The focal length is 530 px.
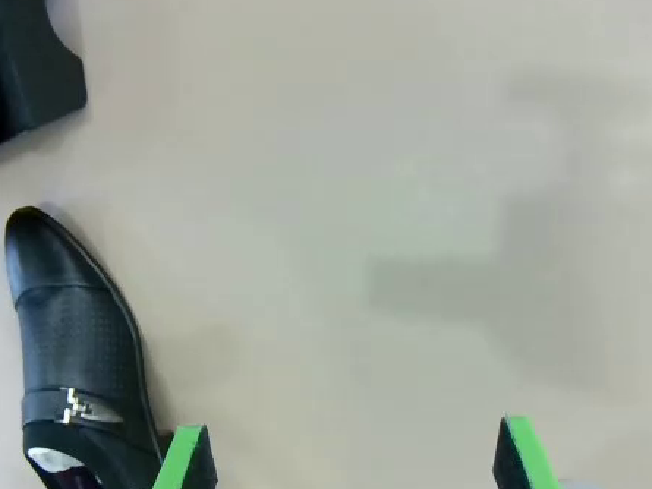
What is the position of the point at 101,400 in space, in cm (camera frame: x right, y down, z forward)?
(-15.1, 10.2, 32.5)

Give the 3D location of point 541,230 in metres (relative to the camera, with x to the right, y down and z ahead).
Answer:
(0.119, -0.009, 0.279)

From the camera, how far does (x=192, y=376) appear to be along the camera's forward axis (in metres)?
0.368

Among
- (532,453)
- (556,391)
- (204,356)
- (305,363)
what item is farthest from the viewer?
(204,356)

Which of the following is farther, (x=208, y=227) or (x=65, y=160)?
(x=65, y=160)

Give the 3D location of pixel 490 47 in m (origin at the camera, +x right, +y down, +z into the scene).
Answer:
(0.089, -0.109, 0.270)

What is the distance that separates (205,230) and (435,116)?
162 millimetres

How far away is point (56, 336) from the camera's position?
33.3 cm

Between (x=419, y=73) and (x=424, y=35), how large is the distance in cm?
2.2

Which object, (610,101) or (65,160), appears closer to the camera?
(610,101)

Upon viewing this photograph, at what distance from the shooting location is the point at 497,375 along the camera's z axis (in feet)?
0.982

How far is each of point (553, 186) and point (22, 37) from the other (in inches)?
13.49

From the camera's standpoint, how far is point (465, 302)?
29.8cm

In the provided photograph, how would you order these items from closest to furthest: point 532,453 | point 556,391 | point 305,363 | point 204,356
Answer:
1. point 532,453
2. point 556,391
3. point 305,363
4. point 204,356

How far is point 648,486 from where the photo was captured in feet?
0.912

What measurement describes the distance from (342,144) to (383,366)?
137 millimetres

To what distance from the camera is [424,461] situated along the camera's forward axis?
323mm

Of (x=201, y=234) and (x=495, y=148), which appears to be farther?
(x=201, y=234)

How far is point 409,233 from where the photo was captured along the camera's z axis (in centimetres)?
30.2

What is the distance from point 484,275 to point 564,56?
0.132 meters

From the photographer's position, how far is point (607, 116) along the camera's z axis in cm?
25.6

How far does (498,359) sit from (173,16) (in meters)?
0.300

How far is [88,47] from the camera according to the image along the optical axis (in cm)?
34.9
